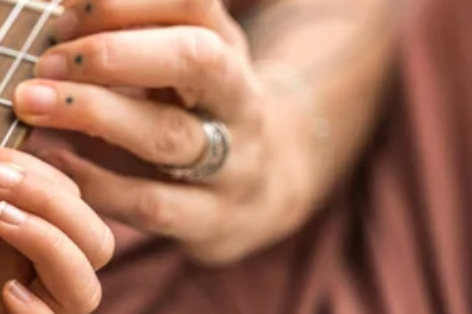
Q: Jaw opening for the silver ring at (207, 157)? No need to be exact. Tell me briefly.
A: I'd say 22mm.
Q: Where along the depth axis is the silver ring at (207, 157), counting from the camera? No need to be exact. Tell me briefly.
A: Roughly 529mm from the viewpoint.
